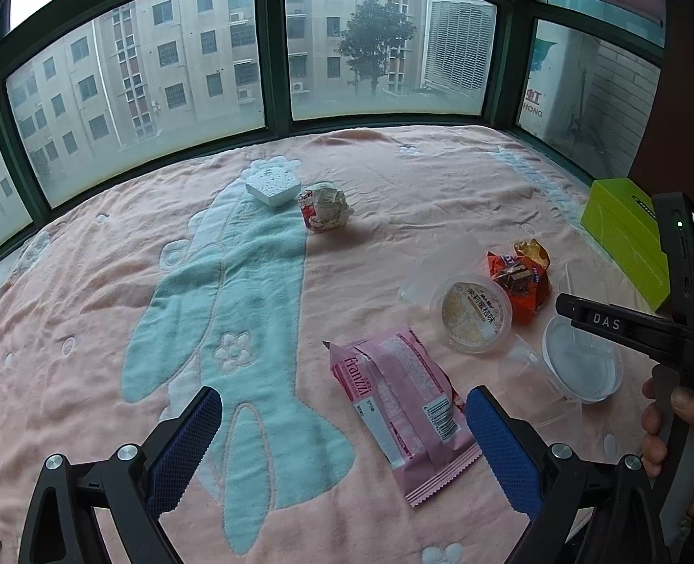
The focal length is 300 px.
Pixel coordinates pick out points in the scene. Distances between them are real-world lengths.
> Distance of pixel 180,329 relative to pixel 571,339?
That's roughly 37.4 cm.
> As seen in the photo, which lies farther from the camera: pixel 571,339 or pixel 570,211?
Pixel 570,211 is deeper.
> how far is pixel 570,211 from pixel 240,472 in real life
The distance is about 59.9 cm.
> how far is it pixel 200,189 to pixel 438,363
About 42.8 cm apart.
